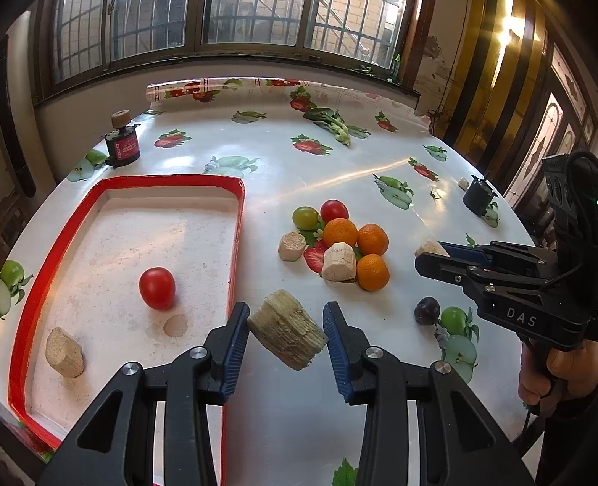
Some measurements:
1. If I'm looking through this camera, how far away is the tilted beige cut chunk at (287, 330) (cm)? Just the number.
10.1
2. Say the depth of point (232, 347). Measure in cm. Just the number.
8.1
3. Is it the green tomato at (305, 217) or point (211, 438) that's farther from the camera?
green tomato at (305, 217)
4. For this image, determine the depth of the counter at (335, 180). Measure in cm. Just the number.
34.5
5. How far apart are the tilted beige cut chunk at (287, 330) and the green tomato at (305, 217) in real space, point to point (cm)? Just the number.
16.3
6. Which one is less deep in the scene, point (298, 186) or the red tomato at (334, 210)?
red tomato at (334, 210)
